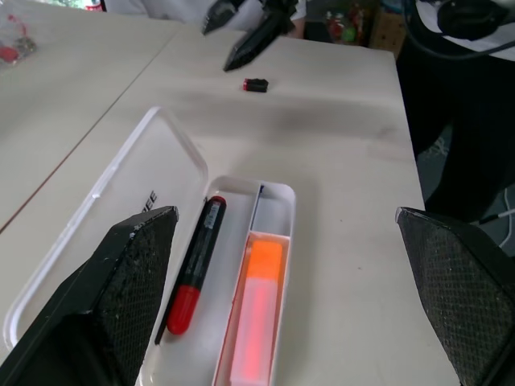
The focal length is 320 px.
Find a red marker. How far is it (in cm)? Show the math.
Position in the image: (197, 259)
Edges: (174, 334), (216, 196)
Span in the image = sqrt((216 - 174)**2 + (334 - 196)**2) = 144 px
Physical span ~ 12.4 cm
Depth = focal length * physical span / span in the image = 320 * 12.4 / 144 = 27.6 cm
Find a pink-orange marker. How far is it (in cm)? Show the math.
Position in the image: (254, 338)
Edges: (240, 312), (275, 316)
Span in the image = sqrt((275 - 240)**2 + (316 - 312)**2) = 35 px
Physical span ~ 2.5 cm
Depth = focal length * physical span / span in the image = 320 * 2.5 / 35 = 22.9 cm
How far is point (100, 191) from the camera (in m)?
0.197
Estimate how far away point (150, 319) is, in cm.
7.9
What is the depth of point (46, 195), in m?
0.310
